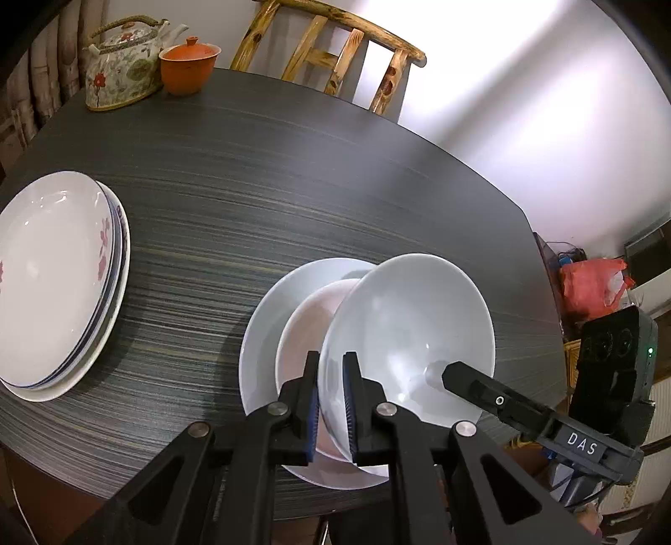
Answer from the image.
**Question:** Say which is more distant from the camera: the spot at (x=227, y=341) or the wide white dish located at (x=260, y=327).
**Answer:** the spot at (x=227, y=341)

**Question:** What is the depth value of the spot at (x=523, y=146)? Measure in m. No need to be exact.
**Answer:** around 0.55 m

**Question:** farther from camera: the pinkish bowl located at (x=310, y=319) or the dark table located at (x=294, y=168)?
**Answer:** the dark table

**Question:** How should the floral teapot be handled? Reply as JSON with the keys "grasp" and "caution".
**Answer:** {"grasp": "lift by the arched top handle", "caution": "keep it level and avoid knocking the spout"}

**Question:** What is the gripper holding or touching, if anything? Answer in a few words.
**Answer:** A white bowl.

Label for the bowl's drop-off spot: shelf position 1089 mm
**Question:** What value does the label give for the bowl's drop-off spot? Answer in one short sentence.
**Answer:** The label gives a shelf position of 1089 mm.

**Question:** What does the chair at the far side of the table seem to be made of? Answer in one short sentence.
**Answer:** The chair seems to be made of wood.

**Question:** What's the camera depth reading for the white bowl located at (x=403, y=336)? Measure in m. No need to be exact.
**Answer:** around 0.15 m

